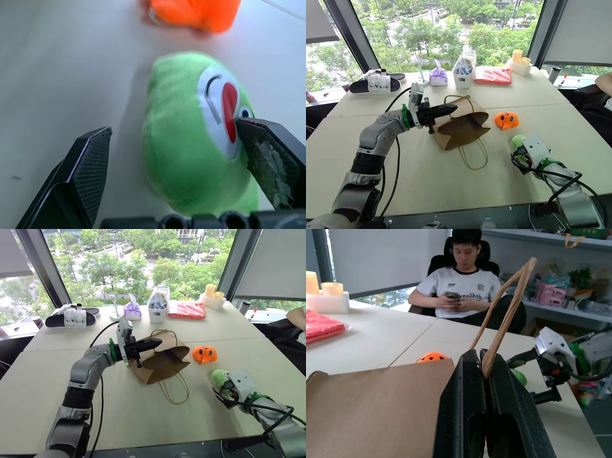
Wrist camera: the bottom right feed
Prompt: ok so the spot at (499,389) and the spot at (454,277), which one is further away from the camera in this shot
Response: The spot at (454,277)

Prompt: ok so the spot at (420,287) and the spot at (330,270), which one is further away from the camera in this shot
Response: The spot at (420,287)

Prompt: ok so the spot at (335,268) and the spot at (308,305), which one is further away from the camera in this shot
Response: The spot at (335,268)

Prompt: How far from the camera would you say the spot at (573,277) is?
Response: Approximately 1345 millimeters

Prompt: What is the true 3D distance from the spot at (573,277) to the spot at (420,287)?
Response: Approximately 1087 millimeters

